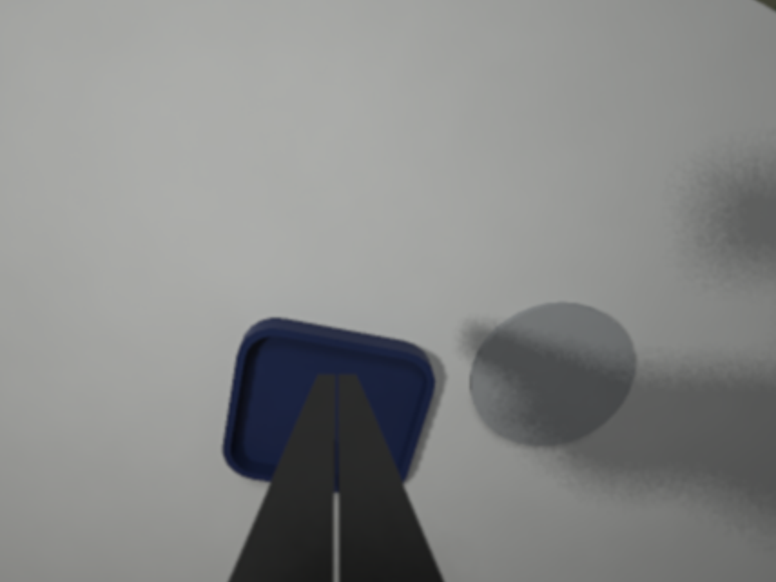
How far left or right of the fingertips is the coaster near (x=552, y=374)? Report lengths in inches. 4.6 inches to the right
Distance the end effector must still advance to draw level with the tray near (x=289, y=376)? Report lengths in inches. 4.0 inches
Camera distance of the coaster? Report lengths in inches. 10.5 inches
